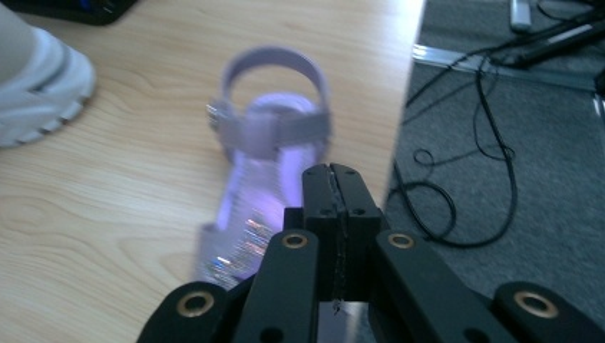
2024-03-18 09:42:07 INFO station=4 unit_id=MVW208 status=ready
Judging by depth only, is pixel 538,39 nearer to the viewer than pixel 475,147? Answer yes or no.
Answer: no
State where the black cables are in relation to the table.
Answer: The black cables are on the floor next to the table.
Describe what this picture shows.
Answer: A black robot gripper reaches over a light wooden table where a lavender sandal lies, with black cables on the grey floor beside it.
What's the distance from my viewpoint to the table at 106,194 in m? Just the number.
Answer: 0.195
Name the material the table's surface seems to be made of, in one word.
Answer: Wood
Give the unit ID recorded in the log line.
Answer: The unit ID is MVW208.
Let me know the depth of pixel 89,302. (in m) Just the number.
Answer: 0.160
